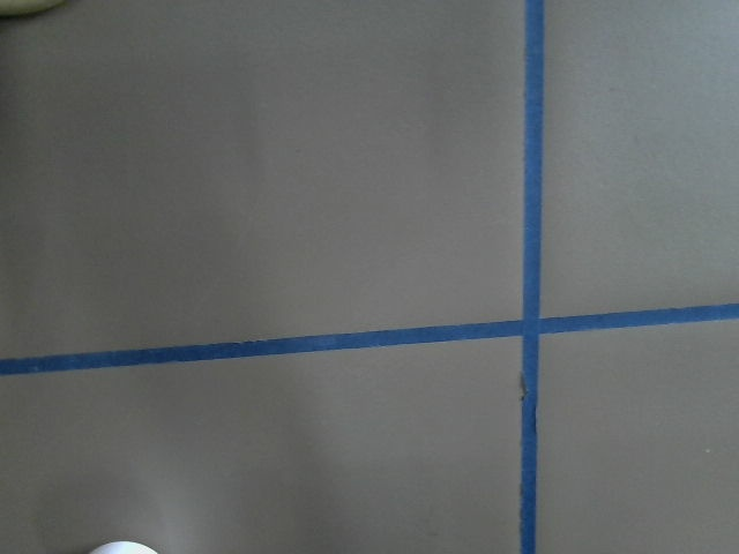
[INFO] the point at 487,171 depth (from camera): 29.3 centimeters
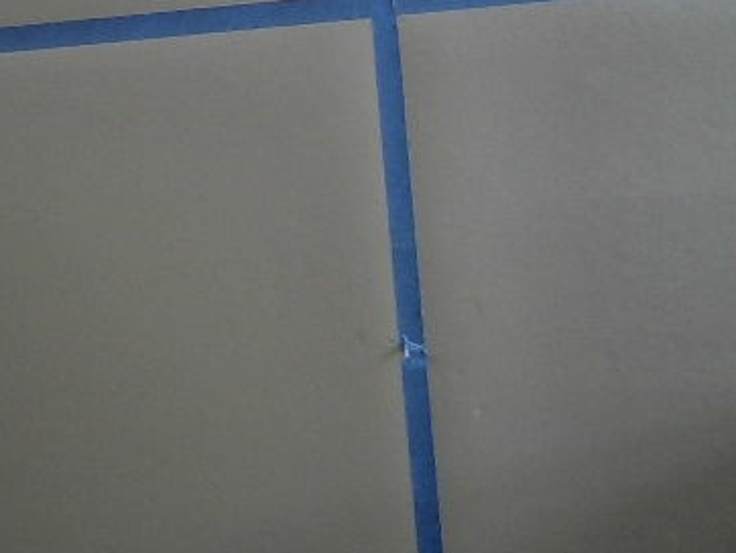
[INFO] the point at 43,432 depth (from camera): 36.7 centimeters
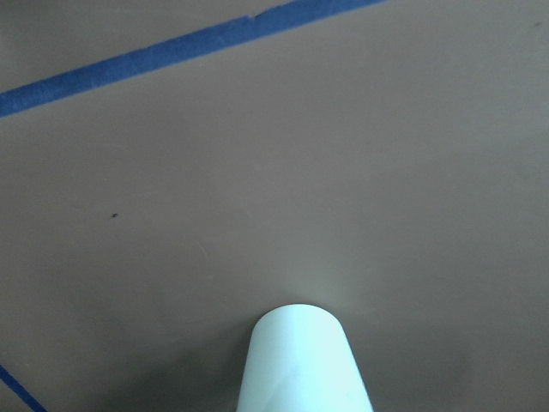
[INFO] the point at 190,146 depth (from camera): 18.8 centimeters
